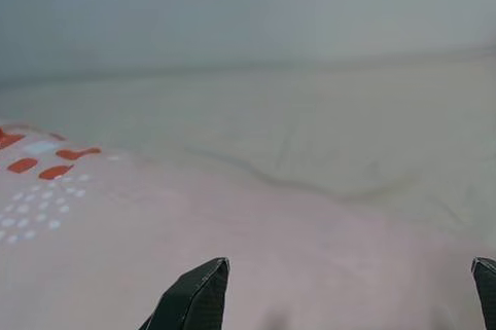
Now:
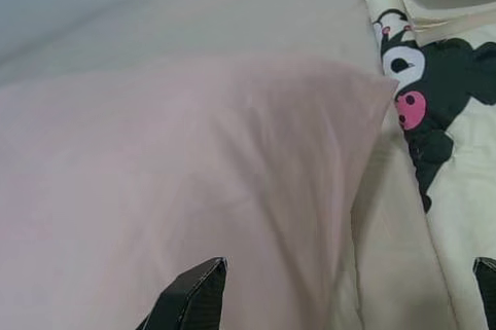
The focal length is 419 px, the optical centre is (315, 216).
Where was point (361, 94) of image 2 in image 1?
out of view
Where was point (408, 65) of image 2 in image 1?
out of view
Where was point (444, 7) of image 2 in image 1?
out of view
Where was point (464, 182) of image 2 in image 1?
out of view
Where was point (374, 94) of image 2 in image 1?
out of view
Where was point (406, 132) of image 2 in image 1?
out of view
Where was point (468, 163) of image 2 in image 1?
out of view
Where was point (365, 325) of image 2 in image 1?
out of view
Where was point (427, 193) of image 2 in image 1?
out of view
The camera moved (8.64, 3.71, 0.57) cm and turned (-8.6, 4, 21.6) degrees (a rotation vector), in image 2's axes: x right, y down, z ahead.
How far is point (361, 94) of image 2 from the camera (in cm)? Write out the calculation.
Same point in image 1: out of view, so can't triangulate
Depth by eye ≈ 28.8 cm
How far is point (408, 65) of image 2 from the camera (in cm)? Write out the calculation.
Same point in image 1: out of view, so can't triangulate
Depth by eye ≈ 44.2 cm
